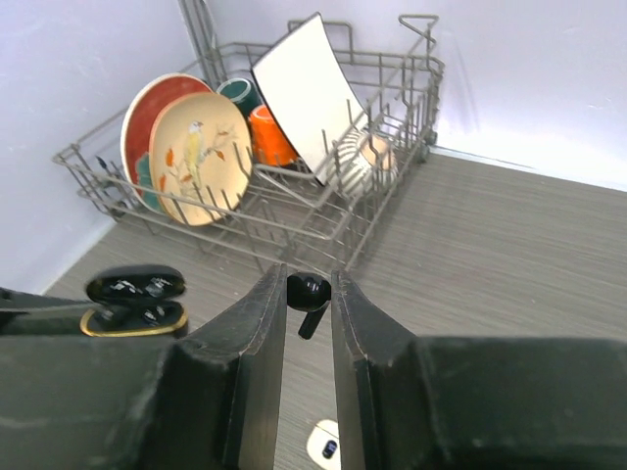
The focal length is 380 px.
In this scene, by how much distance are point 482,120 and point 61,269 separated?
0.79 metres

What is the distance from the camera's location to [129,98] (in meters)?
0.72

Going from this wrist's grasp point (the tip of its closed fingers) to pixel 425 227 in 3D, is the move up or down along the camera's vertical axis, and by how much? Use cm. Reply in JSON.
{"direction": "up", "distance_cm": 2.9}

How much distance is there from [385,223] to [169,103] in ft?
1.22

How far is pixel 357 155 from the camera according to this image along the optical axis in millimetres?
530

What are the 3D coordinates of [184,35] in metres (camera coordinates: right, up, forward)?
(-0.272, 0.415, 0.793)

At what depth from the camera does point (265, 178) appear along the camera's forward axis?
694 millimetres

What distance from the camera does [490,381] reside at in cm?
3.1

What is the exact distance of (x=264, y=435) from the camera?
97 millimetres

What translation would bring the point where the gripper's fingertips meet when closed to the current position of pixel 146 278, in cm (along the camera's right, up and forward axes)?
(-9.3, -0.7, 6.9)

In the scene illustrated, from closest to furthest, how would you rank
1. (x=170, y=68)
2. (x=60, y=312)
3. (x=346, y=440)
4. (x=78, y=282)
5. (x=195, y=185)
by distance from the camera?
1. (x=346, y=440)
2. (x=60, y=312)
3. (x=195, y=185)
4. (x=78, y=282)
5. (x=170, y=68)

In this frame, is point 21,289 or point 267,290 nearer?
point 267,290

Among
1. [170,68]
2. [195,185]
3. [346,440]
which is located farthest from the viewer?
[170,68]

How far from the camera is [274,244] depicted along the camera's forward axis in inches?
23.53

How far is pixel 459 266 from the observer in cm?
55.3

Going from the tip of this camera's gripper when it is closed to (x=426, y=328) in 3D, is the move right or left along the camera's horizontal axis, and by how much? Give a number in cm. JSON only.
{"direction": "right", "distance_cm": 14.7}

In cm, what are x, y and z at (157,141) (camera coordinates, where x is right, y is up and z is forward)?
(-20.9, 12.4, 50.7)

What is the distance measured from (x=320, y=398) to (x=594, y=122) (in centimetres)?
60.6

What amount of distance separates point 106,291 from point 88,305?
0.069 ft

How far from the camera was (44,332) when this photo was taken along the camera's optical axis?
216mm

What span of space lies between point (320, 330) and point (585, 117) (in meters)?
0.55

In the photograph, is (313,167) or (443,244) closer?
(443,244)

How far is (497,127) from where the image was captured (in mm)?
695

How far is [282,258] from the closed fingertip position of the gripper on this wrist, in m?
0.44

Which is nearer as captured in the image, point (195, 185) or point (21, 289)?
point (195, 185)

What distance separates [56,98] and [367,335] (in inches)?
28.01

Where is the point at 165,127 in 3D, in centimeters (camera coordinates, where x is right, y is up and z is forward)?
(-20.2, 14.4, 51.4)
